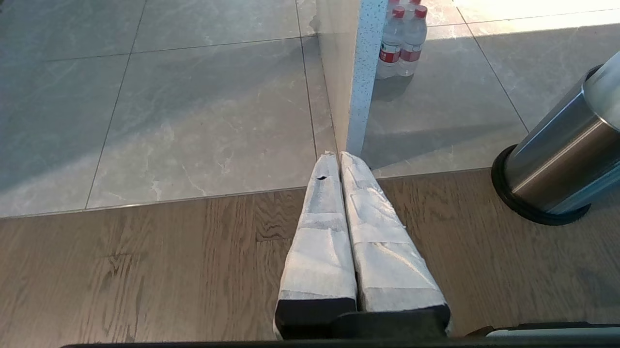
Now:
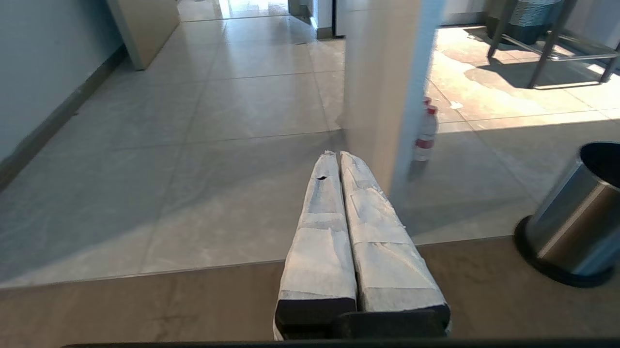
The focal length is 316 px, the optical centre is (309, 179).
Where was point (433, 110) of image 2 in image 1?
[423, 12]
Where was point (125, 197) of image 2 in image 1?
[66, 121]
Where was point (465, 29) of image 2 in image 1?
out of view
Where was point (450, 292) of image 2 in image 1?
[412, 230]
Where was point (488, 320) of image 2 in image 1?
[446, 259]
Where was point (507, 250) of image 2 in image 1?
[481, 184]
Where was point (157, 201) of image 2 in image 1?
[102, 126]
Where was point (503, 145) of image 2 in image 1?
[505, 56]
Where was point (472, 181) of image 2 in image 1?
[458, 101]
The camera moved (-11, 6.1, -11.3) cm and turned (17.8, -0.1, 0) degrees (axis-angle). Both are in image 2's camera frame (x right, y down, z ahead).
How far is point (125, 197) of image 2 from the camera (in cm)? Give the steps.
Same point in image 1: (66, 121)
Lens distortion: small
Corrected for the turn = (66, 121) rotated by (-17.8, 0.1, 0) degrees = (69, 220)
Disparity in x = 69 - 125 = -56 px
Pixels from centre = 69 - 309 = -240 px
Depth = (focal length · move right - pixels from centre · move ahead) / disparity = (316 · (-11) - (-240) · (-11.3)) / (-56) = (-3476 - 2712) / (-56) = -6188 / (-56) = 110.5 cm
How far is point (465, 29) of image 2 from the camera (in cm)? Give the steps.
Same point in image 1: out of view, so can't triangulate
Depth ≈ 234.6 cm
